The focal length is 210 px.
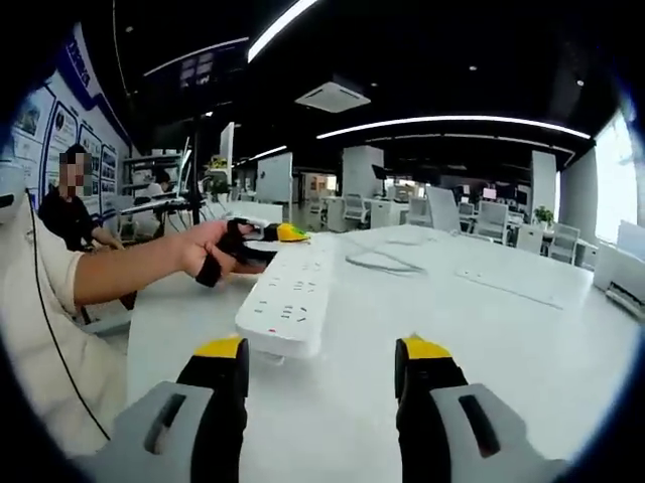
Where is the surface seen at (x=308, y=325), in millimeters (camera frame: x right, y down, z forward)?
(-9, 54, 134)

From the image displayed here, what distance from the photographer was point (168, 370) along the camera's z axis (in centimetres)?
13.7

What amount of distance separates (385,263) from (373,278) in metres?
0.106

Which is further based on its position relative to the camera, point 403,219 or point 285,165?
point 403,219

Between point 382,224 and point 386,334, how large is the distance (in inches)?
140.46

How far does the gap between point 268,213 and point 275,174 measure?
2.552 feet

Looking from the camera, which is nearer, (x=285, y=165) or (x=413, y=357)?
(x=413, y=357)

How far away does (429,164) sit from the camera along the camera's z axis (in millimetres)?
4741

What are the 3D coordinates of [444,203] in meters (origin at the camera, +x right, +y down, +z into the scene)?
(0.882, -0.295, 1.321)

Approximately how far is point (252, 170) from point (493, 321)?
5.629 m

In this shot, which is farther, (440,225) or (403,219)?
(403,219)

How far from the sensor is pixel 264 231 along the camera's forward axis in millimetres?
310

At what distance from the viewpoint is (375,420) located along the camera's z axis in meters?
0.116

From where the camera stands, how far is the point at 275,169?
8.421 ft

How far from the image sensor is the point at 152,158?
3.344 metres

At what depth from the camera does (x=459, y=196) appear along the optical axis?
4549 millimetres

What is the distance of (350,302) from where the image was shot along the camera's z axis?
1.000ft

